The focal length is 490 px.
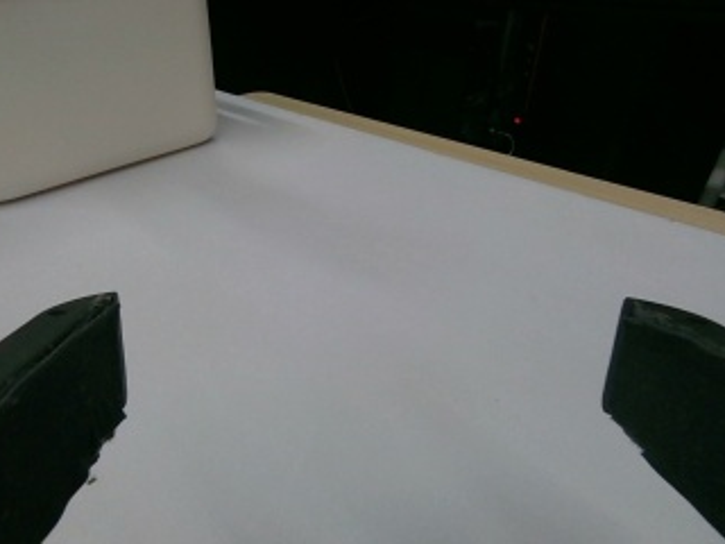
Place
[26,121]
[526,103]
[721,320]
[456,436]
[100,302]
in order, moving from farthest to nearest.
1. [526,103]
2. [26,121]
3. [721,320]
4. [456,436]
5. [100,302]

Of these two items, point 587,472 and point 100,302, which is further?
point 587,472

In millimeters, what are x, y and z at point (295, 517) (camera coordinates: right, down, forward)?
(-24, 89, 177)

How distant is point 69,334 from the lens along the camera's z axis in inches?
2.72

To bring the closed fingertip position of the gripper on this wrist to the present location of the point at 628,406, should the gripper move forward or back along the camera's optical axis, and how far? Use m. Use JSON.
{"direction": "back", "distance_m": 0.021}

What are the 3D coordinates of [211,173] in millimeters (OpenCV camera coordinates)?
(-138, -90, 439)

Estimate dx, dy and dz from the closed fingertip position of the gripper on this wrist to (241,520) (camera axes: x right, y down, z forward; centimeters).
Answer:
(-4.2, 8.4, 6.2)

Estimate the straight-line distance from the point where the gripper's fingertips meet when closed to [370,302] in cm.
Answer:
17.5

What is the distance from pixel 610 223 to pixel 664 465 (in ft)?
1.064

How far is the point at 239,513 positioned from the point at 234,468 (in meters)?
0.019

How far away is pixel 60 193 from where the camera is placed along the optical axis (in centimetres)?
39.9

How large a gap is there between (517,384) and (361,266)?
0.123 meters

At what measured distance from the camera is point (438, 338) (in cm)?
26.3

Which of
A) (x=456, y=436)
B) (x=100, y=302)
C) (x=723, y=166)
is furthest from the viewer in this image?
(x=723, y=166)

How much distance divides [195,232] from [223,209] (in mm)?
38

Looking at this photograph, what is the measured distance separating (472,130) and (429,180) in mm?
1512

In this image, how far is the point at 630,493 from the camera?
0.193m

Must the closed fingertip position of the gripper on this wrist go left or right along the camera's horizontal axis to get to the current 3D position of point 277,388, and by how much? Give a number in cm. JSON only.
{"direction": "left", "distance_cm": 3.8}

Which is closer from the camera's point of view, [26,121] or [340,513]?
[340,513]

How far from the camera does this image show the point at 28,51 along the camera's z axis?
336 millimetres

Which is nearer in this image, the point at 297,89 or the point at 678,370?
the point at 678,370

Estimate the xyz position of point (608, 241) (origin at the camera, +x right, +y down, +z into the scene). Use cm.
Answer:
(16.6, -2.1, 35.2)

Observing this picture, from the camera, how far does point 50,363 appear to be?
0.063 m

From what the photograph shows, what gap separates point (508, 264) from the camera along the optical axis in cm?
32.5

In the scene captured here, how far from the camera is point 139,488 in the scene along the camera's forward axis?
0.598 feet

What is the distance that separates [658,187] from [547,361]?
1.569 m

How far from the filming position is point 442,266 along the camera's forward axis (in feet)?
1.054
